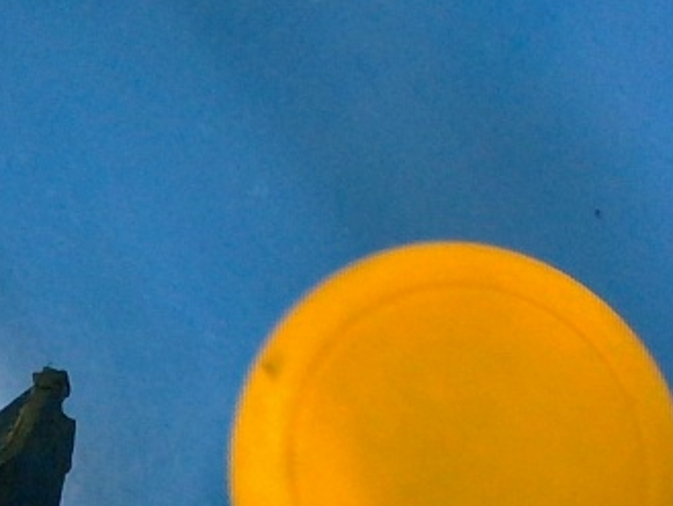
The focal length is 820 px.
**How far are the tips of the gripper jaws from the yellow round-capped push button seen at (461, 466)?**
36 millimeters

